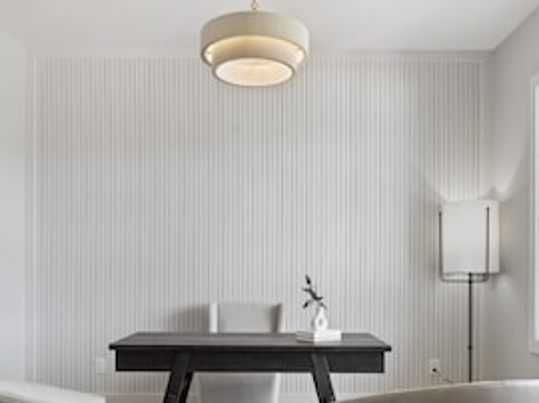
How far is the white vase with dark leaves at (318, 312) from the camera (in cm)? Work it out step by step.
Endpoints: (304, 275), (337, 341)
True size ≈ 37.3 cm
Size in pixels = √((337 - 304)² + (341 - 275)²) = 74 px
Focal length ≈ 640 px
Distance from the camera = focal length · true size / size in pixels = 640 · 37.3 / 74 = 322.6 cm
